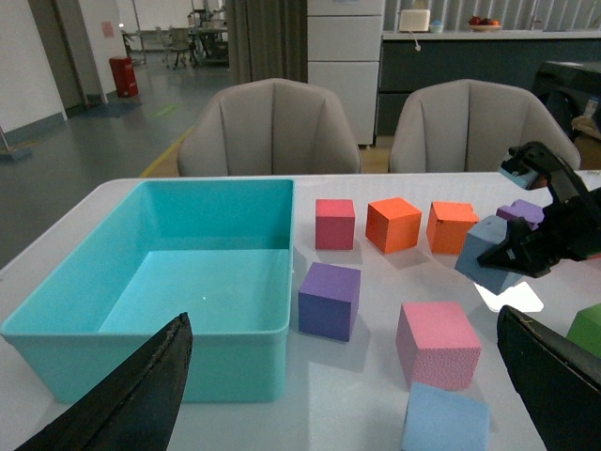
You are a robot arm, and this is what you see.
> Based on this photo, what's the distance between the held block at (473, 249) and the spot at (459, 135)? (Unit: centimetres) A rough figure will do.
I get 72 cm.
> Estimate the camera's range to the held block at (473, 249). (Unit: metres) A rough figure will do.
The held block at (473, 249) sits about 0.42 m away.
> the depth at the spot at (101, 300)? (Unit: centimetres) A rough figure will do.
Depth: 44 cm.
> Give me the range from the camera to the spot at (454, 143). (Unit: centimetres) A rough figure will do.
Roughly 103 cm from the viewpoint.
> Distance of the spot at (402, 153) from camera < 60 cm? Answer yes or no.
No.
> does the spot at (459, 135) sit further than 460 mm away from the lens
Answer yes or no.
Yes.
